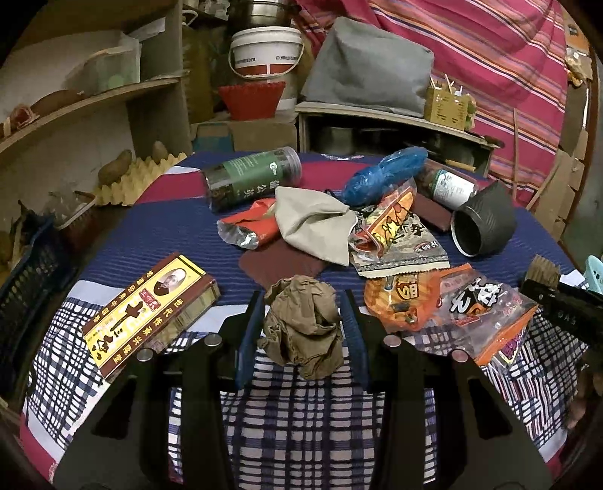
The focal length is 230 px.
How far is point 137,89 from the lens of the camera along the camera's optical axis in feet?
1.186

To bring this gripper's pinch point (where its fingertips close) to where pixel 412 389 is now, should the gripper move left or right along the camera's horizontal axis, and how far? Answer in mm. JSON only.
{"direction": "right", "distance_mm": 31}

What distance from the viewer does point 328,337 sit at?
0.105 meters

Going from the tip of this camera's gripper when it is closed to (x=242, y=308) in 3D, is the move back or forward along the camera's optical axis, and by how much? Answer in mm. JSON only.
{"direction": "forward", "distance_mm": 37}

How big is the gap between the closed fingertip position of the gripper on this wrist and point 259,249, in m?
0.084

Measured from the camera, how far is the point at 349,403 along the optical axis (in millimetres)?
112

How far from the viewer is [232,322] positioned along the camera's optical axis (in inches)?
3.46

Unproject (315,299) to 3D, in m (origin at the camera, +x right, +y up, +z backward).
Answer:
(0.006, -0.028, -0.106)

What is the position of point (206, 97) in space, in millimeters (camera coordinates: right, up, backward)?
(-366, 548, -719)

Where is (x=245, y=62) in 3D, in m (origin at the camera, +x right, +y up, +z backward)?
(-0.221, 0.694, -0.695)

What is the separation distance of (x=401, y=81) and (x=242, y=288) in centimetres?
82.7

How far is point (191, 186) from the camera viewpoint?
32.5 centimetres

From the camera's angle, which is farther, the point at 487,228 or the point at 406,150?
the point at 406,150

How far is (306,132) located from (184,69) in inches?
18.24

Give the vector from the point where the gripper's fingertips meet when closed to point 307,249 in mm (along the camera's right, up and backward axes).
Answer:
(5, 27, -62)

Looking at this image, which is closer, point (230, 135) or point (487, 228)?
point (487, 228)

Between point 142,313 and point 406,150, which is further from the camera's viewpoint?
point 406,150

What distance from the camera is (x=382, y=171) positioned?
0.840 feet

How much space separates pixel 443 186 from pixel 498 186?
0.091m

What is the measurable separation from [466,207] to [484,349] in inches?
6.40

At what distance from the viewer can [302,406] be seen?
111 millimetres

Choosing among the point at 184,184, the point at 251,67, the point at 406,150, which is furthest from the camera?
the point at 251,67

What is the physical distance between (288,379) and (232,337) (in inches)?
2.84

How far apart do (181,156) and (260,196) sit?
50.7 cm

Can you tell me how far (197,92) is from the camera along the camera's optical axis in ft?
2.165

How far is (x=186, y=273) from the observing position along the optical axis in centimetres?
16.9

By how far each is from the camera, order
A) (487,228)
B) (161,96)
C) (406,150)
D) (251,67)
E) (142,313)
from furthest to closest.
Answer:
(251,67) > (161,96) > (406,150) > (487,228) > (142,313)
